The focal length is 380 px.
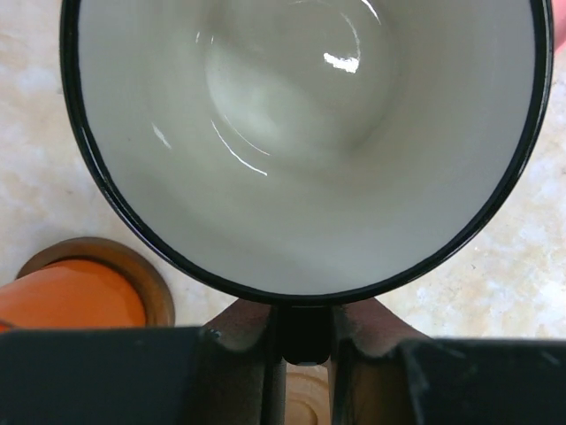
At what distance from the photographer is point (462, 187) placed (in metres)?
0.087

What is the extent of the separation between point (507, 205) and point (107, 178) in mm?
241

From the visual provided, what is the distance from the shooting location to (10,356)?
3.4 cm

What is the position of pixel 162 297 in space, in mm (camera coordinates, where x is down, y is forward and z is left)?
(58, 266, 82)

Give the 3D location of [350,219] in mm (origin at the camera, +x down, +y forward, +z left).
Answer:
(2, 109, -19)

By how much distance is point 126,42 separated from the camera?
9.5 centimetres

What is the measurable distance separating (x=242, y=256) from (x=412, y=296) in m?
0.194

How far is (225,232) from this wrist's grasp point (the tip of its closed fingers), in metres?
0.053

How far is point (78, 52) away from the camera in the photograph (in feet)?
0.276

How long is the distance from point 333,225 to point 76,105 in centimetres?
6.9

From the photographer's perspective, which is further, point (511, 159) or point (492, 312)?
point (492, 312)

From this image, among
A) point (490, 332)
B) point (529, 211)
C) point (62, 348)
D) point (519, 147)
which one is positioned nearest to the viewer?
point (62, 348)

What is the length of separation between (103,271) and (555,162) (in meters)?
0.297

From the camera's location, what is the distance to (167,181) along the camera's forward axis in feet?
0.343

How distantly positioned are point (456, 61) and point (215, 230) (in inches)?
3.07

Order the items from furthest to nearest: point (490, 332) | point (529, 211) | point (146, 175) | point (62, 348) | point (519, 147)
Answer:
point (490, 332)
point (529, 211)
point (146, 175)
point (519, 147)
point (62, 348)

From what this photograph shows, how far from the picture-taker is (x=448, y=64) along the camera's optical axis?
0.329ft

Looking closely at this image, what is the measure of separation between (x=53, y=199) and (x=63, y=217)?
0.043 feet

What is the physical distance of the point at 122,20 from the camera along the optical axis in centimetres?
9.3

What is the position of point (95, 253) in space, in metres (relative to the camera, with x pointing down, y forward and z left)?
(0.027, 0.257, 0.122)

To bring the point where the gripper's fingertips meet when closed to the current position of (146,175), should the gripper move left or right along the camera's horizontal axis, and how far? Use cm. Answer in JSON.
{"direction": "left", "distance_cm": 4.5}

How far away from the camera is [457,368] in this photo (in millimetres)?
37

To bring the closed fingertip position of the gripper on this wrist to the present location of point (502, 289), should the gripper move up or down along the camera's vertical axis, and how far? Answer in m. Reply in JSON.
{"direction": "down", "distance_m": 0.034}

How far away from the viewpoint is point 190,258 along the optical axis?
9.6 centimetres

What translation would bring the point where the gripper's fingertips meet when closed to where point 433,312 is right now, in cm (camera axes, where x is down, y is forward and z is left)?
(5.2, 11.4, -9.6)

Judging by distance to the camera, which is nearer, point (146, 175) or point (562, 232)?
point (146, 175)

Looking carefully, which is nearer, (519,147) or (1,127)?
(519,147)
